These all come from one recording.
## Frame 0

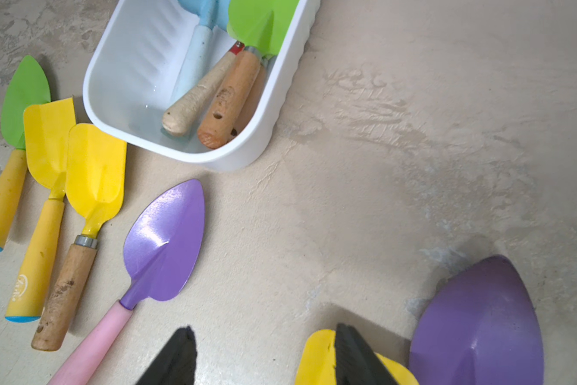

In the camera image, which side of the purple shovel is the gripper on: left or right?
Right
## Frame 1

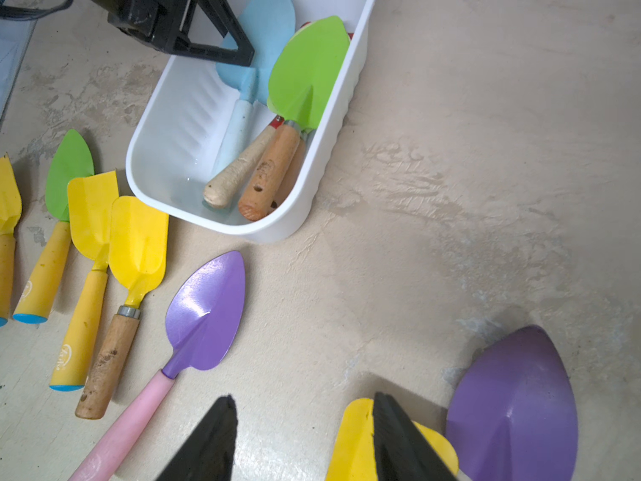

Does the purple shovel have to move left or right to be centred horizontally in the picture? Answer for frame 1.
Right
